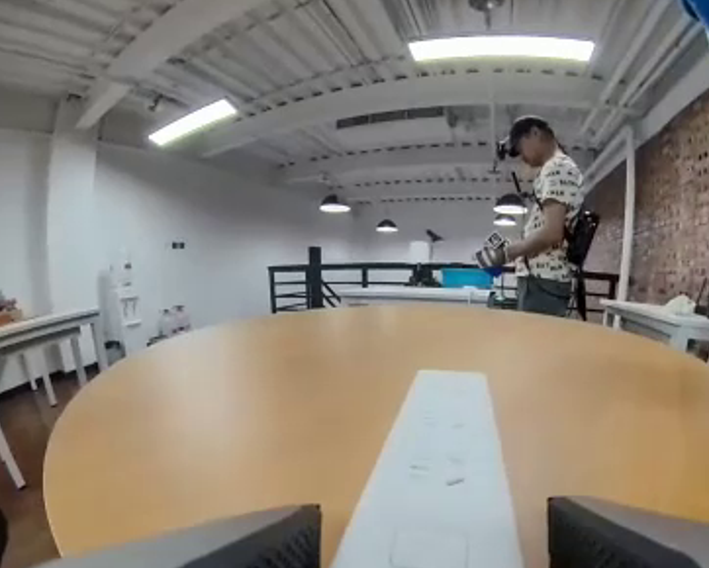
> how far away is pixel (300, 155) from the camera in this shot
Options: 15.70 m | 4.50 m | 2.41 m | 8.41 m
4.50 m
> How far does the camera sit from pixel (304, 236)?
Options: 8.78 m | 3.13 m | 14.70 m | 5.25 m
5.25 m
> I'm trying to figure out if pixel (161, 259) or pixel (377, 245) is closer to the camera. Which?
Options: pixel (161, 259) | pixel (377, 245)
pixel (161, 259)
